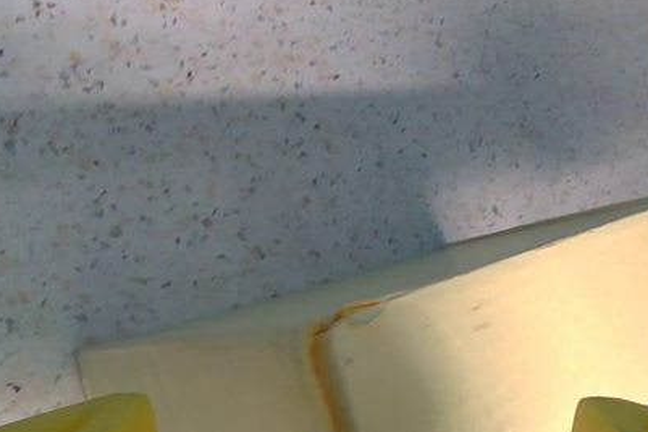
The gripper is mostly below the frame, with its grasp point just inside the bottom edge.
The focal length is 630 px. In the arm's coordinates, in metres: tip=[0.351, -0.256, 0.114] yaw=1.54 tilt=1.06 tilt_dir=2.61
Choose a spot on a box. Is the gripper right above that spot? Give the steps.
Box: pixel (483, 351)
Spot straight below the gripper: (351, 428)
Gap right in the picture ≈ 0.028 m
Gap up in the picture ≈ 0.014 m
Picture right, in the arm's axes = (cos(yaw), sin(yaw)) = (cos(1.54), sin(1.54)) = (0.031, 1.000)
Picture up, in the arm's axes = (-sin(yaw), cos(yaw)) = (-1.000, 0.031)
Move = gap right × picture right + gap up × picture up = 0.028 × (0.031, 1.000) + 0.014 × (-1.000, 0.031) = (-0.013, 0.028) m
Target = tip + move = (0.351, -0.256) + (-0.013, 0.028) = (0.338, -0.228) m
Distance to move = √((-0.013)² + 0.028²) = 0.031 m
Lined up (within 0.02 m)? 0.031 ≥ 0.02, so no
